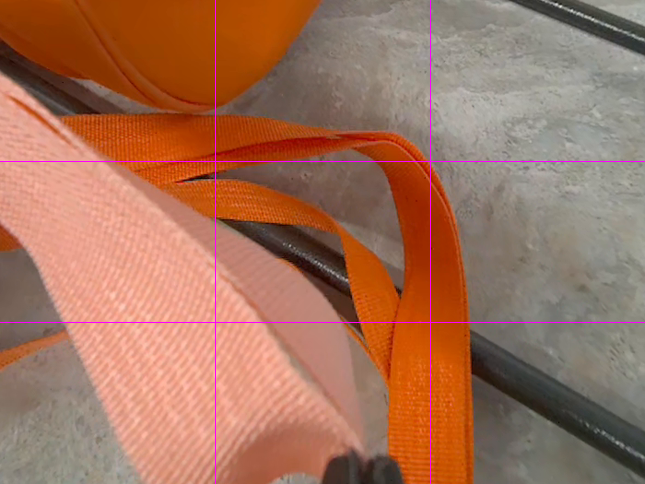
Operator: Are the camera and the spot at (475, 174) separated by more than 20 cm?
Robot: Yep
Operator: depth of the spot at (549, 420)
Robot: 24.1 cm
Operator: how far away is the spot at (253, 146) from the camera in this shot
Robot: 24.7 cm
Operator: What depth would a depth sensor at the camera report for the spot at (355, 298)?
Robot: 23.4 cm
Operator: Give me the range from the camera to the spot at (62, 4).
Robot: 18.3 cm
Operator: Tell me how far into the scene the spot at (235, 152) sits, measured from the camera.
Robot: 24.7 cm
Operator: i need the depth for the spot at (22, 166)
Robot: 13.4 cm
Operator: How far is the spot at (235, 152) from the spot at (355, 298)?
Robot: 7.1 cm
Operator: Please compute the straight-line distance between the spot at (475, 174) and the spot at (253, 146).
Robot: 11.1 cm
